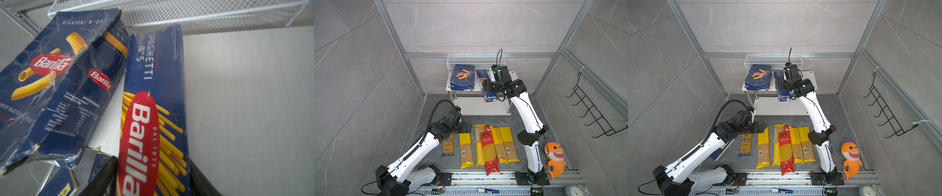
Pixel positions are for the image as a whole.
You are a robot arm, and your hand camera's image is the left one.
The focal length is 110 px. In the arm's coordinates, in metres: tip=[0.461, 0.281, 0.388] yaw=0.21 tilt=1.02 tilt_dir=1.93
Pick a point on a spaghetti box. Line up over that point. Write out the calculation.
Spaghetti box: at (161, 67)
Spot straight below the gripper: (155, 161)
Error right in the image ≈ 0.019 m
Error up in the image ≈ 0.061 m
Image right, in the arm's axes = (cos(yaw), sin(yaw)) = (cos(0.21), sin(0.21)) = (0.978, 0.208)
Image up, in the arm's axes = (-sin(yaw), cos(yaw)) = (-0.208, 0.978)
Move = error right × image right + error up × image up = 0.019 × (0.978, 0.208) + 0.061 × (-0.208, 0.978) = (0.006, 0.064) m
Goal = tip + move = (0.461, 0.281) + (0.006, 0.064) = (0.467, 0.345) m
Length of the move = √(0.006² + 0.064²) = 0.064 m
Lined up already (within 0.02 m)? 0.064 ≥ 0.02, so no
